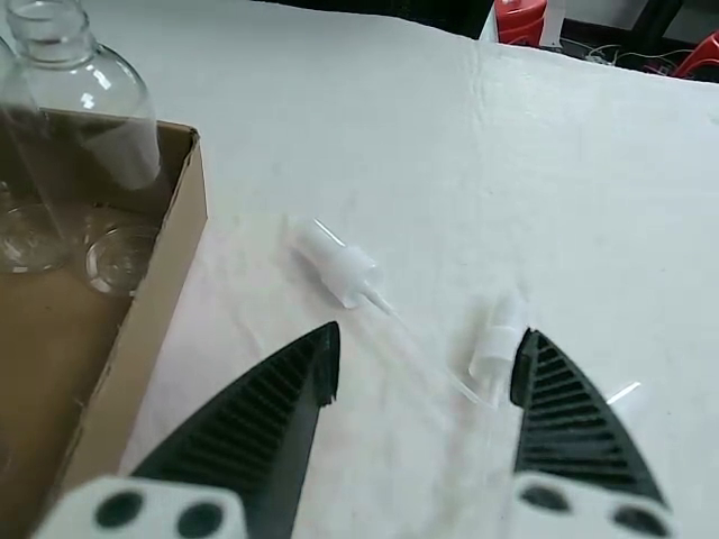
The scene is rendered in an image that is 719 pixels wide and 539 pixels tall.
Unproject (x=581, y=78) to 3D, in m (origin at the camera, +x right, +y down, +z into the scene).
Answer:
(0.161, -0.131, 0.363)

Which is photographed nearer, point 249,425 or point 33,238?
point 249,425

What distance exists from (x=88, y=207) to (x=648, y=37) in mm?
1299

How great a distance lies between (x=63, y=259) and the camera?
0.21 metres

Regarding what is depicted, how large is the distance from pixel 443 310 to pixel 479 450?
0.06 meters

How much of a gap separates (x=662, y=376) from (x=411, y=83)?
22.0cm

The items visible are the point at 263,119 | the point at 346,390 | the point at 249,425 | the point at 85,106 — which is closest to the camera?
the point at 249,425

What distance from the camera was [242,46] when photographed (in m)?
0.33

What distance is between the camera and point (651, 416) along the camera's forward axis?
0.698 ft

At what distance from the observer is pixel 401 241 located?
25.0cm

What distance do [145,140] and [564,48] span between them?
1.18 m

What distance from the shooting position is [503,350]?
0.679ft

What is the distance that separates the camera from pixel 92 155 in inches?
6.19

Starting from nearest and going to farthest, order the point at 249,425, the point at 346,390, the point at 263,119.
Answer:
1. the point at 249,425
2. the point at 346,390
3. the point at 263,119

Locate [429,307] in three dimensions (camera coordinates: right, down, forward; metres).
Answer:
(0.034, 0.020, 0.230)

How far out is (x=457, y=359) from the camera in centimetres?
21.6

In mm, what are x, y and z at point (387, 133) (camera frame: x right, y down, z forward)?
(20, -76, 298)

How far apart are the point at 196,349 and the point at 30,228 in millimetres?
84

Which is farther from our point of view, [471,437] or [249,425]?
[471,437]

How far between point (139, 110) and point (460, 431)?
0.16m

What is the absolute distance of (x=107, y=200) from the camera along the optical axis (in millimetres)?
183

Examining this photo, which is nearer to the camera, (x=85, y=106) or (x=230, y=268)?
(x=85, y=106)

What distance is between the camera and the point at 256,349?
0.21 m
